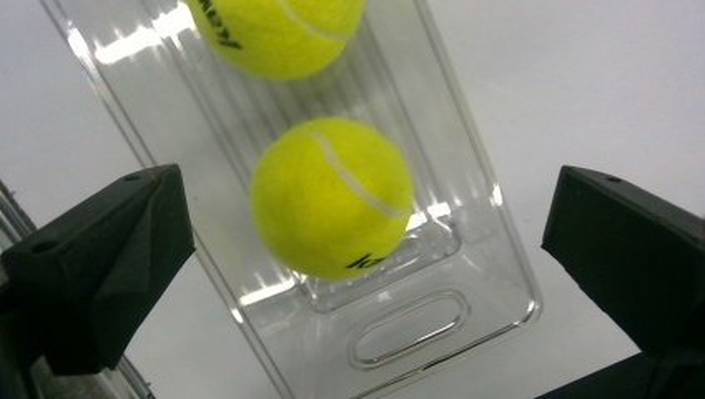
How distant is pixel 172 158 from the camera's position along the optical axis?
0.182m

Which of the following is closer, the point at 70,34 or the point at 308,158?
the point at 308,158

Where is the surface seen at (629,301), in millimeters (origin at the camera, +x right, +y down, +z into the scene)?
(55, 20, 71)

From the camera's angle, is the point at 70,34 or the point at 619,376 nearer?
the point at 70,34

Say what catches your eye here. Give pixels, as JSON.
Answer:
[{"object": "clear tray", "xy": [491, 250]}]

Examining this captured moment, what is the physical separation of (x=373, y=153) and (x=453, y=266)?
10.1cm

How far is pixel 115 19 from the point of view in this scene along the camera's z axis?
168mm

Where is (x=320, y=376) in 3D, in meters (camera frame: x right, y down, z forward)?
(-0.019, 0.104, 0.212)

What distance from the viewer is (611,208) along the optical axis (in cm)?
7.3

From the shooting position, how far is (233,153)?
0.601ft

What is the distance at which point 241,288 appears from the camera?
0.198 m

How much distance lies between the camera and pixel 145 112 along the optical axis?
0.177 metres

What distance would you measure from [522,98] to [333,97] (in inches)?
3.88

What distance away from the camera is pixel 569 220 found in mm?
85

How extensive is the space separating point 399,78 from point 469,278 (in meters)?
0.117

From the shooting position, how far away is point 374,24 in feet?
0.575

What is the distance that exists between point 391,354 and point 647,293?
0.166 metres

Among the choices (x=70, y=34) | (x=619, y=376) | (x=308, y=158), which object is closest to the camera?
(x=308, y=158)
